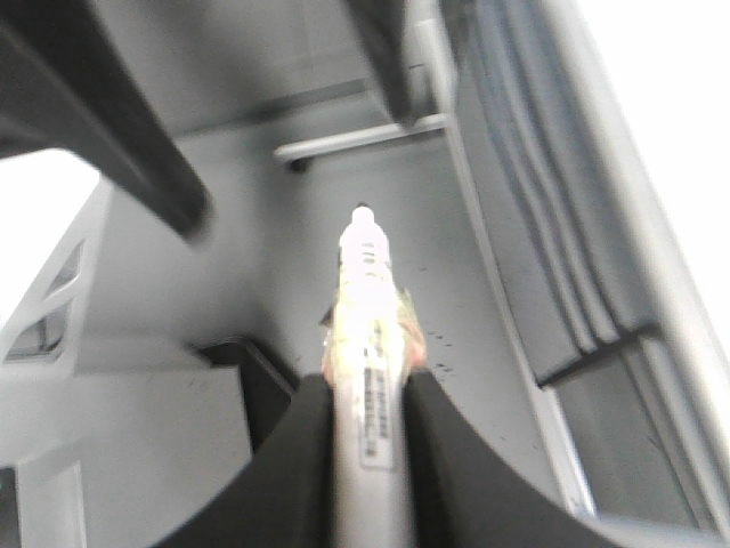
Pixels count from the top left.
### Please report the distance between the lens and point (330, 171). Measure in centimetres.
Its depth is about 124.6 centimetres.

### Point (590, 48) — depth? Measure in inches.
The depth is 12.6 inches.

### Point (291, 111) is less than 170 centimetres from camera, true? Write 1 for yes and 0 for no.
1

